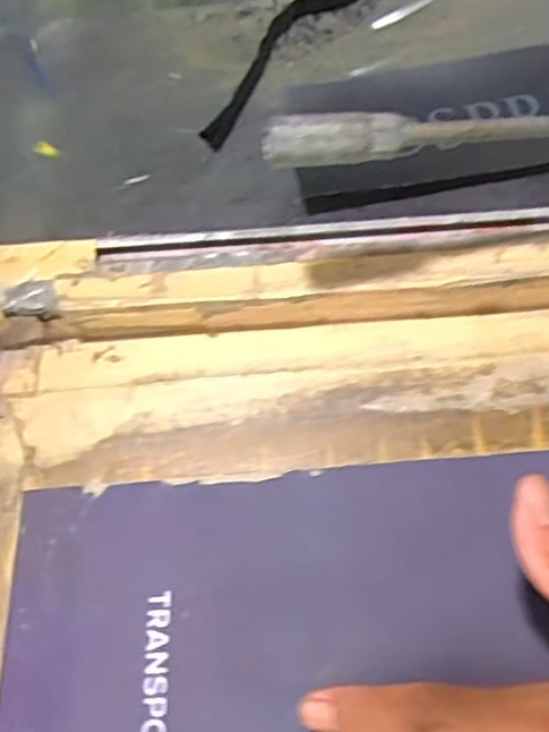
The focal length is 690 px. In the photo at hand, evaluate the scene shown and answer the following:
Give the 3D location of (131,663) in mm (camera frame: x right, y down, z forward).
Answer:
(-55, 115, 272)

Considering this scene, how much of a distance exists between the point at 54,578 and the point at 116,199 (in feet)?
0.65

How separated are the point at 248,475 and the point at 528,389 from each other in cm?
13.1

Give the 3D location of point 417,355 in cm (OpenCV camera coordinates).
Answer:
(6.7, -0.5, 32.2)

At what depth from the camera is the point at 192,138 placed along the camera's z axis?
0.40 metres

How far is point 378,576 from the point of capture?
0.28 metres

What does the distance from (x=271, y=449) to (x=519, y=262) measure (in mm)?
140

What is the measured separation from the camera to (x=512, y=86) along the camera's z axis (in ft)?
1.28

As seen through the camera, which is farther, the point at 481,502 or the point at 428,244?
the point at 428,244

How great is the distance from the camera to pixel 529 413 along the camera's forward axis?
303mm

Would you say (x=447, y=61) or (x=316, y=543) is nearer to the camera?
(x=316, y=543)

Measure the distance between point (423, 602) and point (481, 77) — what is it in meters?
0.29

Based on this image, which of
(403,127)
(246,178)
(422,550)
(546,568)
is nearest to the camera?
(546,568)

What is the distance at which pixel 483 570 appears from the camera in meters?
0.27

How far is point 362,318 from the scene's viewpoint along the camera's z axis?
1.088 feet

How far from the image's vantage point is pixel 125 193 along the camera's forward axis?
14.98 inches

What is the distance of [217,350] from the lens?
0.33 metres

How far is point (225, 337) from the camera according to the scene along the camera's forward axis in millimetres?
336

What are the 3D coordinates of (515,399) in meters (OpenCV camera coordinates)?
(0.108, 0.015, 0.307)

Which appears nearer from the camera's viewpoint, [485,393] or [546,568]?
[546,568]

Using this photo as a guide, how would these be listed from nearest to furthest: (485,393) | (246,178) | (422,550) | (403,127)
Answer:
(403,127), (422,550), (485,393), (246,178)

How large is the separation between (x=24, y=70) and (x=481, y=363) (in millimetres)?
326

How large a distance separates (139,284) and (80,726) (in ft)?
0.60
